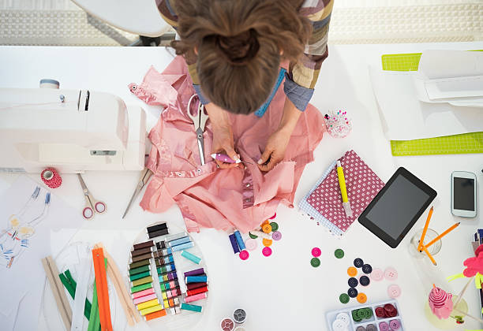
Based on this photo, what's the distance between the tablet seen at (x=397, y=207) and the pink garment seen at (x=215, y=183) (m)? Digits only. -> 0.50
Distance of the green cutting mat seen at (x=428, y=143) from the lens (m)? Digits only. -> 1.70
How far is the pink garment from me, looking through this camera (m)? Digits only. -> 1.66
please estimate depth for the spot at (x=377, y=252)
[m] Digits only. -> 1.63
